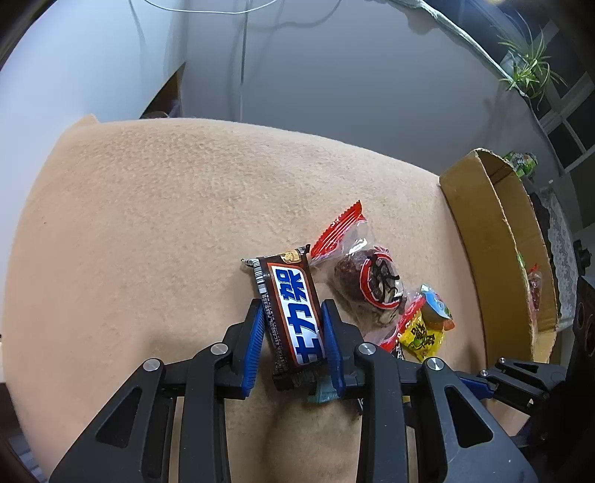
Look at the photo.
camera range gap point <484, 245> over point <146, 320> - 5.6 centimetres
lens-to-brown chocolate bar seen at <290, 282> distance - 11.3 centimetres
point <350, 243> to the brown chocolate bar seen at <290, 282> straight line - 4.2 centimetres
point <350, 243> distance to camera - 12.7 centimetres
